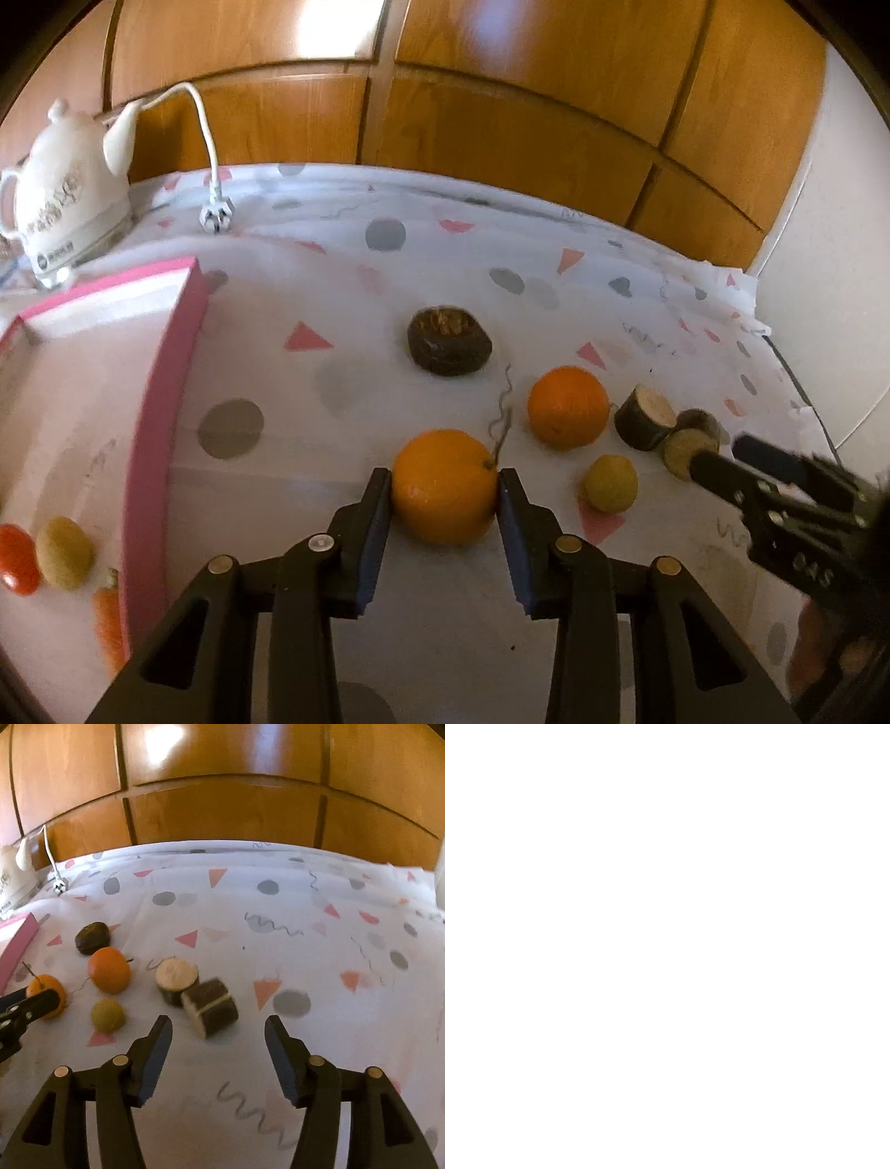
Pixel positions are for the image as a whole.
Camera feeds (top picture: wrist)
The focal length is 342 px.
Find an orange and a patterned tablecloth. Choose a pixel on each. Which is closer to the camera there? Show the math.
Orange: at (446, 486), depth ≈ 10.2 cm
Patterned tablecloth: at (345, 313), depth ≈ 18.8 cm
Depths: 10.2 < 18.8
Answer: orange
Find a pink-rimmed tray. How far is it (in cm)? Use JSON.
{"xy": [167, 390], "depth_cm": 10.8}
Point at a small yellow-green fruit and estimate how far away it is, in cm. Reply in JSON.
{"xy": [611, 483], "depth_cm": 12.8}
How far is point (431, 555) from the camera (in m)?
0.11
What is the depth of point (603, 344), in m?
0.23
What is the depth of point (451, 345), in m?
0.16
